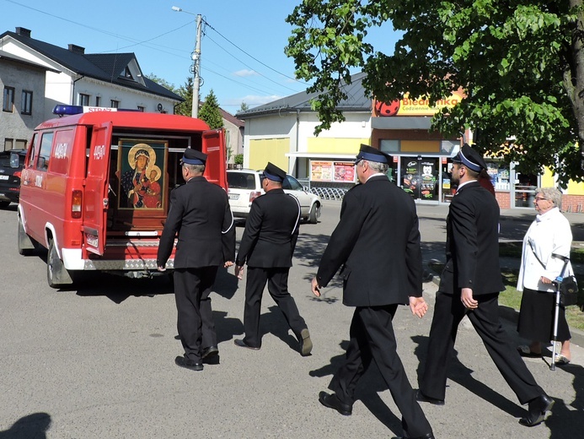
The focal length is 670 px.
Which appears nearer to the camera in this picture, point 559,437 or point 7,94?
point 559,437

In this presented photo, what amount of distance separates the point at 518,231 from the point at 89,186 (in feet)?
54.0

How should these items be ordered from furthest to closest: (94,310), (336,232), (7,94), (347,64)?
(7,94) > (347,64) > (94,310) > (336,232)

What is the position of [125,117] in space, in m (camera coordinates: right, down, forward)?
(-2.18, -1.33, 8.80)

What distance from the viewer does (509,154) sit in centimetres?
1357

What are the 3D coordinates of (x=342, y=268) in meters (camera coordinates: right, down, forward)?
(0.35, 0.34, 4.66)

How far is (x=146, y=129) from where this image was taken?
8898mm

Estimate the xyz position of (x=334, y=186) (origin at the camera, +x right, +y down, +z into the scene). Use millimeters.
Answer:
(2384, -1836, 38031)

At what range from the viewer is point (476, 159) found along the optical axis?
499cm

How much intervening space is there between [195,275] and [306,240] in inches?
432

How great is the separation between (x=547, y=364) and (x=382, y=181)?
10.4ft

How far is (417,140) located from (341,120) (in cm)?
2492

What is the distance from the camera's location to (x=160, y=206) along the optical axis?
1020cm

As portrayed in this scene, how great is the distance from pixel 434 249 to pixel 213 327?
10.4 metres

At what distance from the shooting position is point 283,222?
21.6 feet

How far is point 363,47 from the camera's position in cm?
1084

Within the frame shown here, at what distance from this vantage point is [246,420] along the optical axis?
15.1ft

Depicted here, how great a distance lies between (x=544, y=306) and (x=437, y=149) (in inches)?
1172

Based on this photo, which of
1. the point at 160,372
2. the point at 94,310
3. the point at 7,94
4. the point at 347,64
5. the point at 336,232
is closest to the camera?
the point at 336,232

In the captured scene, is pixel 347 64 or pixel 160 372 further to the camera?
pixel 347 64

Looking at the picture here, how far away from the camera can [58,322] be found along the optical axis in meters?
7.37

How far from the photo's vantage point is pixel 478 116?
30.4 feet
